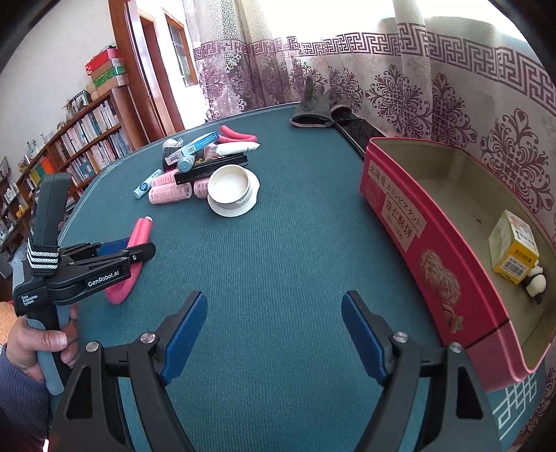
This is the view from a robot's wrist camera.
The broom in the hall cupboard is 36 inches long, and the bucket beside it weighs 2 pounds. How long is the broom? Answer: 36 inches
i need the depth for point (132,147)
Report lengths in cm. Answer: Roughly 114.1 centimetres.
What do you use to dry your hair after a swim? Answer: A towel
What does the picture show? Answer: A blue-green table holds a pile of small items and a large pinkish-red box, with a hand-held gripper holding a pink rod on the left and two dark gripper jaws in front.
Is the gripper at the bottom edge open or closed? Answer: The gripper is open.
how much deeper in the frame is the grey glove near (315,107) than the red tin box near (400,215)
Report lengths in cm. Answer: Roughly 25.5 centimetres.
Find the distance between the foam rod near (141,229) and the camera. Report lengths in cm. Answer: Roughly 22.8 centimetres.
